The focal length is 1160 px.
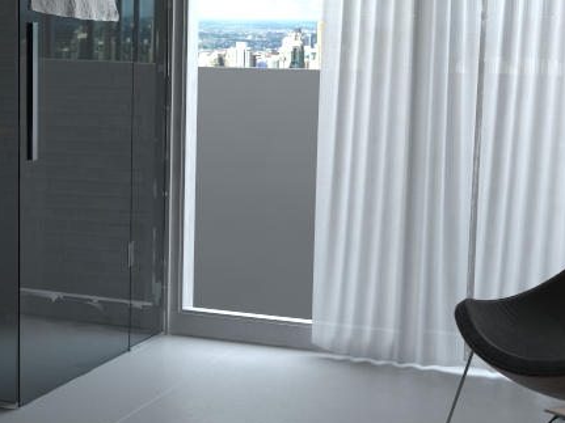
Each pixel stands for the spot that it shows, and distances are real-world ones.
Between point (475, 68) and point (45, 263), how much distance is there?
172 centimetres

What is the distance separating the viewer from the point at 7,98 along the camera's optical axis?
12.0 feet

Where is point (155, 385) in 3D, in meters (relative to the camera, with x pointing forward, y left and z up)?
(4.13, 0.46, -0.63)

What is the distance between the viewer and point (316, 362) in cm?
454

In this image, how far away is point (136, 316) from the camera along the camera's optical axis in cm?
463

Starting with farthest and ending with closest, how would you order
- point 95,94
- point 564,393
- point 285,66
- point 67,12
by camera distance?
point 285,66 > point 95,94 > point 67,12 > point 564,393

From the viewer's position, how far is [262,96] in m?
4.72

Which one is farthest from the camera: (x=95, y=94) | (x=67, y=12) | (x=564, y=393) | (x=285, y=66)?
(x=285, y=66)

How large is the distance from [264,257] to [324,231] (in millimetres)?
336

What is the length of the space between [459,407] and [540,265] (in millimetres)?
669

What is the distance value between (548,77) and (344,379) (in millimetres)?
1321

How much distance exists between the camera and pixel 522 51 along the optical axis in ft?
13.9

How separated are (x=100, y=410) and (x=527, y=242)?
5.47ft

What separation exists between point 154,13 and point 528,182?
62.6 inches

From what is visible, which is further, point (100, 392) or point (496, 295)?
point (496, 295)

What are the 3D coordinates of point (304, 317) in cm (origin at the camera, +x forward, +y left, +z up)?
(477, -9, -44)

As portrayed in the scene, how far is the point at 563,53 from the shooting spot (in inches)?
165

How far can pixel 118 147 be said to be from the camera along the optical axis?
4.36 meters

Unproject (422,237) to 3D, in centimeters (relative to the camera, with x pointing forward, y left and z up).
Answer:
(448, -53, -10)

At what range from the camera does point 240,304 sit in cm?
486

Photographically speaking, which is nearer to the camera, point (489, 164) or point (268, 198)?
point (489, 164)

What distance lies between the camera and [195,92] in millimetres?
4809
